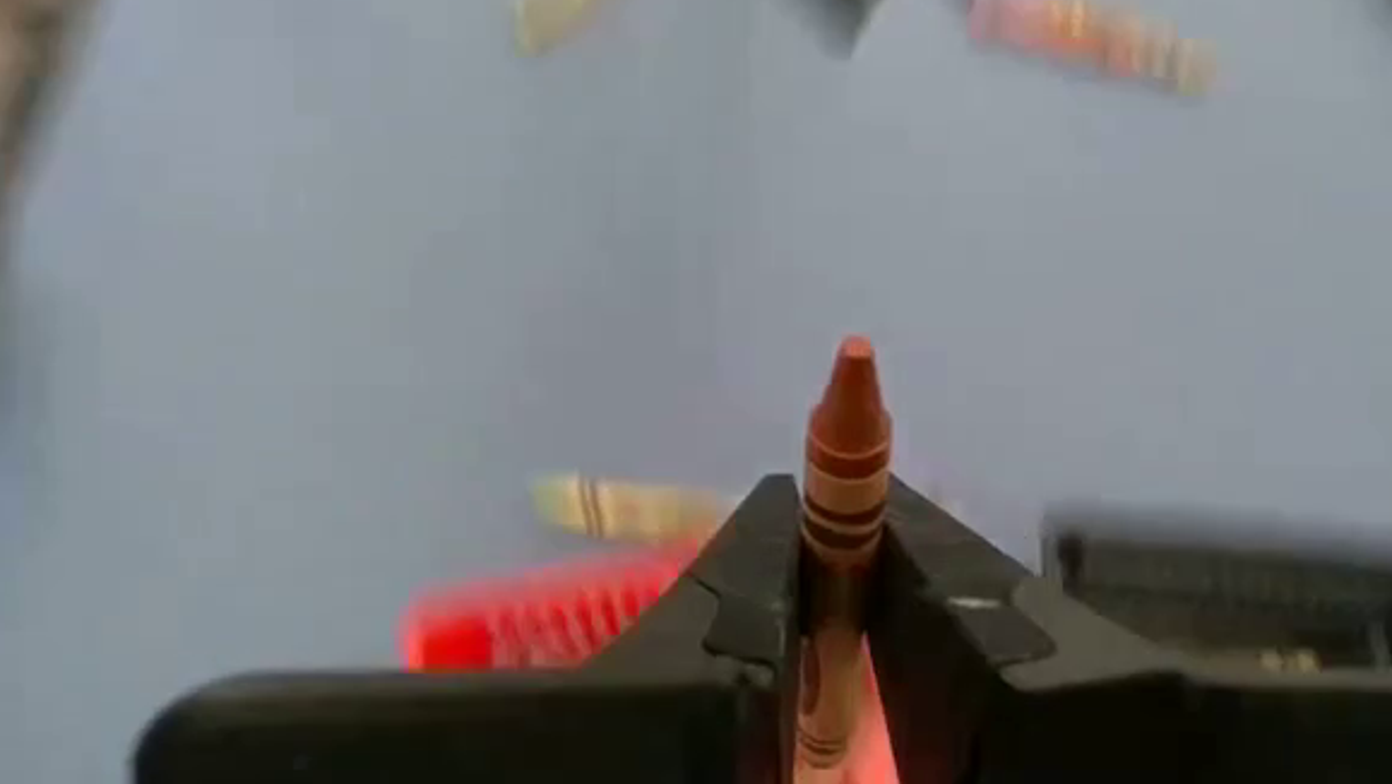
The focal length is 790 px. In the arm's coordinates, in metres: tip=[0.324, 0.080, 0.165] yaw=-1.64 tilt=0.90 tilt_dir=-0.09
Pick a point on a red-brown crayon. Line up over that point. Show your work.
Red-brown crayon: at (842, 503)
Spot straight below the gripper: (825, 527)
Offset right in the picture ≈ -0.002 m
Offset up in the picture ≈ -0.007 m (measured parallel to the ground, though from here the point appears above the landing spot)
Picture right, in the arm's axes = (cos(yaw), sin(yaw)) = (cos(-1.64), sin(-1.64)) = (-0.069, -0.998)
Picture up, in the arm's axes = (-sin(yaw), cos(yaw)) = (0.998, -0.069)
Move = offset right * picture right + offset up * picture up = -0.002 * (-0.069, -0.998) + (-0.007) * (0.998, -0.069) = (-0.007, 0.002) m
Target = tip + move = (0.324, 0.080) + (-0.007, 0.002) = (0.317, 0.082) m
Length of the move = sqrt((-0.007)^2 + 0.002^2) = 0.007 m
Lined up before moving (within 0.02 m)? 0.007 < 0.02, so yes
